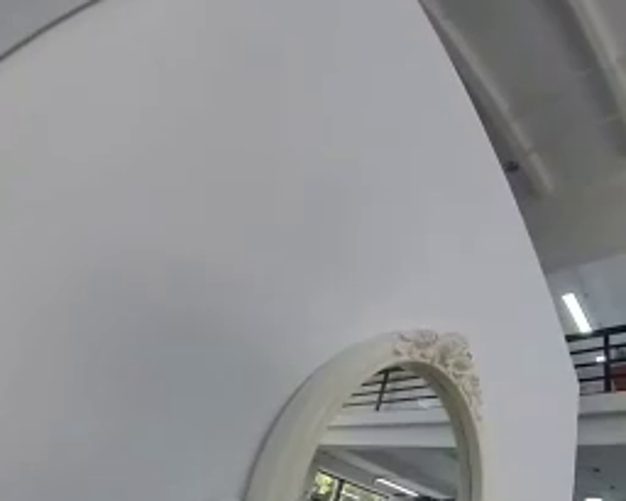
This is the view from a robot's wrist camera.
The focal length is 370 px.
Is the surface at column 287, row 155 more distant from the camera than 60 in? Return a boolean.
false
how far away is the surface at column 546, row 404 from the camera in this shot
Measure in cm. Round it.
The depth is 98 cm.
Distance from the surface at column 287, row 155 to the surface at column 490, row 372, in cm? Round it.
Close to 67 cm.
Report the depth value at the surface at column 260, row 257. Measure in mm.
I'd say 547 mm.
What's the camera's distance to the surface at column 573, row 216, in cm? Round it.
460 cm or so.
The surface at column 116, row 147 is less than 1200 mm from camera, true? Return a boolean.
true
